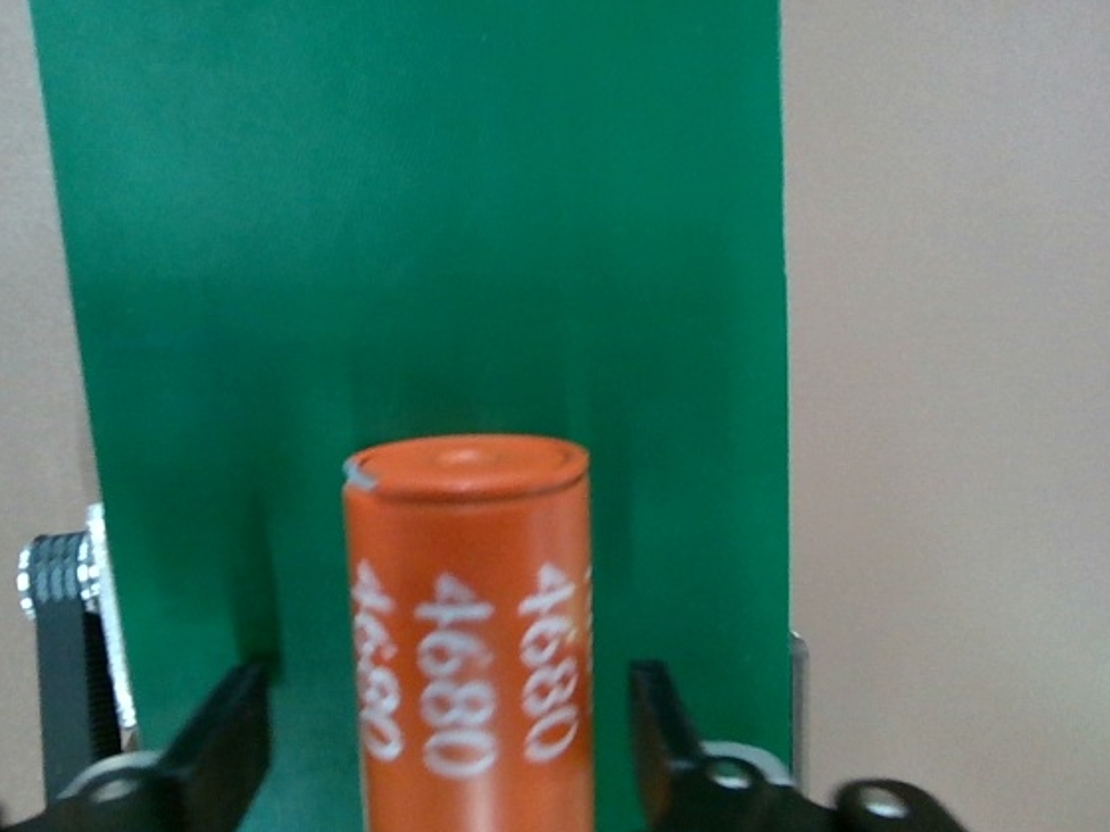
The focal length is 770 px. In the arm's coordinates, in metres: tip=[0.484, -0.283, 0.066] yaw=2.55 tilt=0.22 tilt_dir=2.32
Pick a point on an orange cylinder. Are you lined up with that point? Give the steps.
Orange cylinder: at (468, 527)
Spot straight below the gripper: (451, 692)
Offset right in the image ≈ -0.003 m
Offset up in the image ≈ 0.049 m
Image right, in the arm's axes = (cos(yaw), sin(yaw)) = (cos(2.55), sin(2.55)) = (-0.830, 0.558)
Image up, in the arm's axes = (-sin(yaw), cos(yaw)) = (-0.558, -0.830)
Move = offset right * image right + offset up * image up = -0.003 * (-0.830, 0.558) + 0.049 * (-0.558, -0.830) = (-0.025, -0.042) m
Target = tip + move = (0.484, -0.283) + (-0.025, -0.042) = (0.459, -0.325) m
Distance to move = sqrt((-0.025)^2 + (-0.042)^2) = 0.049 m
Lined up (within 0.02 m)? 0.049 >= 0.02, so no
